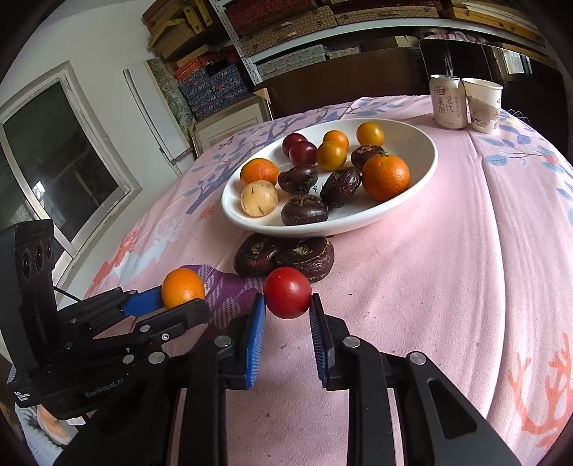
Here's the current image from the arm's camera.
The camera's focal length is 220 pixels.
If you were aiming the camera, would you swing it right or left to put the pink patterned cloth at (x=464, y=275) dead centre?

Right

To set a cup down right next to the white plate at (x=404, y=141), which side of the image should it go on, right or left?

Right

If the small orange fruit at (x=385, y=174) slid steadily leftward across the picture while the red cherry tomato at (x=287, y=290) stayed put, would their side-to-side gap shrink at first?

Yes

